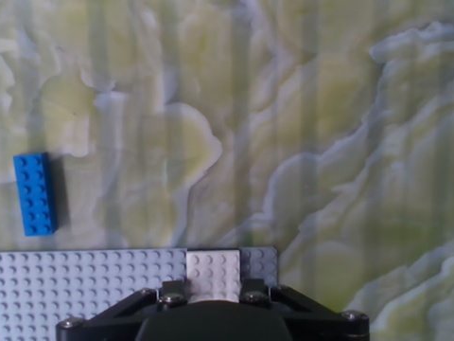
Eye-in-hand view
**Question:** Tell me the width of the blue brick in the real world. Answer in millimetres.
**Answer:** It's about 18 mm across.

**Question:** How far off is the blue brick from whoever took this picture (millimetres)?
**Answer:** It's roughly 240 mm from the lens.

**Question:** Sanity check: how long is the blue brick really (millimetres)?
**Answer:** It comes to about 47 mm.

